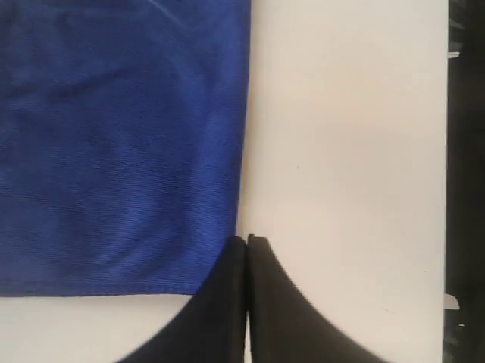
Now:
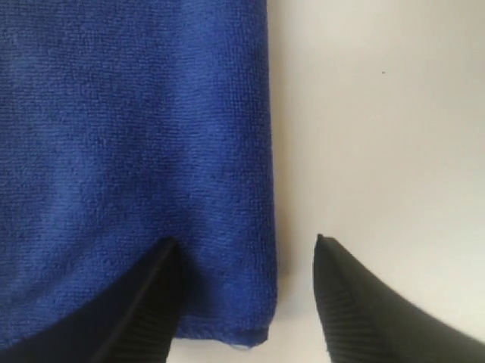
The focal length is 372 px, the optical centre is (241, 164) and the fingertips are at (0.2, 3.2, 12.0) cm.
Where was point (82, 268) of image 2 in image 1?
[136, 253]
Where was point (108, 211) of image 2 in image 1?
[153, 225]
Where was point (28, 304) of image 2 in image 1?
[105, 269]
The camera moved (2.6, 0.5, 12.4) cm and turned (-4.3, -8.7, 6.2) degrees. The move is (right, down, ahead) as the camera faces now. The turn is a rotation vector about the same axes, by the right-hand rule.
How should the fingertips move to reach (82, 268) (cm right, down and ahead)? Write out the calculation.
Match in image 1: (136, 253)
Lens distortion: small
Corrected for the turn = (136, 253) rotated by (4.3, 8.7, -6.2) degrees = (204, 229)
Disparity in x = 204 − 82 = 122 px
Pixels from centre = 204 − 241 = -37 px
Depth = (focal length × move right − pixels from centre × move ahead) ÷ disparity = (372 × 2.6 − (-37) × 12.4) ÷ 122 = (967.2 − (-458.8)) ÷ 122 = 1426 ÷ 122 = 11.7 cm
Right of the camera = (x − centre x) × depth ÷ focal length = (82 − 241) × 11.7 ÷ 372 = -5.0 cm
Down from the camera = (y − centre y) × depth ÷ focal length = (268 − 164) × 11.7 ÷ 372 = 3.3 cm
From the fingertips = (right, down, depth) − fingertips = (-5.0, 3.3, 11.7) − (0.2, 3.2, 12.0) = (-5.2, 0.1, -0.3) cm
Is that point where the fingertips would close? no
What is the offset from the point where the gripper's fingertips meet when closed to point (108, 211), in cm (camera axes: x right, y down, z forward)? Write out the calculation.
Match in image 1: (153, 225)
Lens distortion: small
Corrected for the turn = (153, 225) rotated by (4.3, 8.7, -6.2) degrees = (217, 201)
Disparity in x = 217 − 108 = 109 px
Pixels from centre = 217 − 241 = -24 px
Depth = (focal length × move right − pixels from centre × move ahead) ÷ disparity = (372 × 2.6 − (-24) × 12.4) ÷ 109 = (967.2 − (-297.6)) ÷ 109 = 1264.8 ÷ 109 = 11.6 cm
Right of the camera = (x − centre x) × depth ÷ focal length = (108 − 241) × 11.6 ÷ 372 = -4.1 cm
Down from the camera = (y − centre y) × depth ÷ focal length = (211 − 164) × 11.6 ÷ 372 = 1.5 cm
From the fingertips = (right, down, depth) − fingertips = (-4.1, 1.5, 11.6) − (0.2, 3.2, 12.0) = (-4.3, -1.7, -0.4) cm
Is that point where the fingertips would close? maybe
